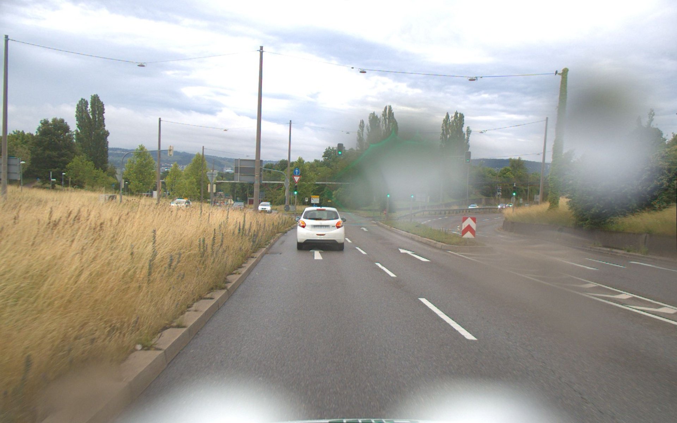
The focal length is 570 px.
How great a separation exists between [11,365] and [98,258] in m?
3.27

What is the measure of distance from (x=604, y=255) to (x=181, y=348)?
19.9 m

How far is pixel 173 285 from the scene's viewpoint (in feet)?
24.4

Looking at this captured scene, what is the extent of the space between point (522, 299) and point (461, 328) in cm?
291

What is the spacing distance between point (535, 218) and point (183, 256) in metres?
36.2

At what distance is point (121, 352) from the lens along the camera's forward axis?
16.2ft

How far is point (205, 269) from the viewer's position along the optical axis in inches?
353

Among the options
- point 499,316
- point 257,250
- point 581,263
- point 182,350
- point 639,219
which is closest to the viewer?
point 182,350

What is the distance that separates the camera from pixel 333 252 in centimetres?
1821

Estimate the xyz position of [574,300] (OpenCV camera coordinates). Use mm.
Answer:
(3948, 1501, 9737)

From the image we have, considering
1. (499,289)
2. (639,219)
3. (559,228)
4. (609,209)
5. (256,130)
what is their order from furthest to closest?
(256,130) > (559,228) > (609,209) > (639,219) > (499,289)

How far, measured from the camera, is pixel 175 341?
5.74 m

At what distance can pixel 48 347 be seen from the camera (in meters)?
4.13

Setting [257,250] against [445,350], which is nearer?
[445,350]

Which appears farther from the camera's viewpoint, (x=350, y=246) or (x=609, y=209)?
(x=609, y=209)

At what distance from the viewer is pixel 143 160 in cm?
7715

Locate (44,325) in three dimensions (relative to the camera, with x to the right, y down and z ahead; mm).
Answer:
(-2472, 922, 4694)

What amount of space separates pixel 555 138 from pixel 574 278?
3211 centimetres

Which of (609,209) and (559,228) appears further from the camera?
(559,228)

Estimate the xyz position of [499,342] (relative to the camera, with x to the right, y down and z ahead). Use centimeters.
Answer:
(181, 150, 665)

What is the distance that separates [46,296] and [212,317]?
2.56m

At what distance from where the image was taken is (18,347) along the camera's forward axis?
3.92 m

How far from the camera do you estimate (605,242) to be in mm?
28681
